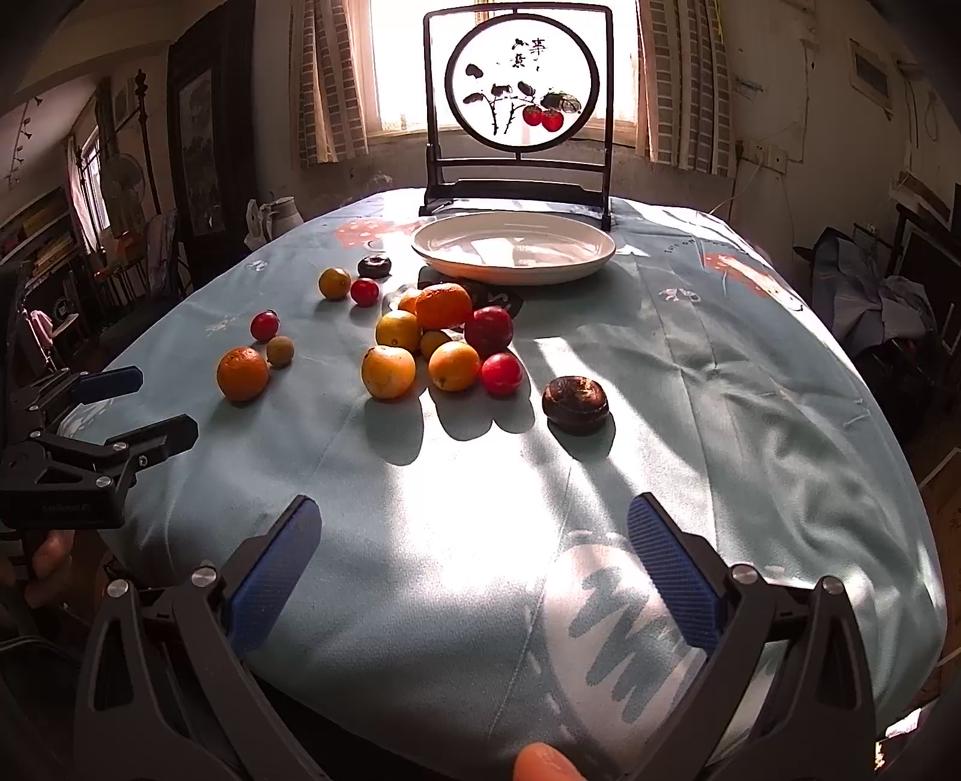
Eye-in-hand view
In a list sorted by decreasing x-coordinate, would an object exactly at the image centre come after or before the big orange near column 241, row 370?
before
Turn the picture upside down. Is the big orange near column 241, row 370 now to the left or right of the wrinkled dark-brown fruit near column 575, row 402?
right
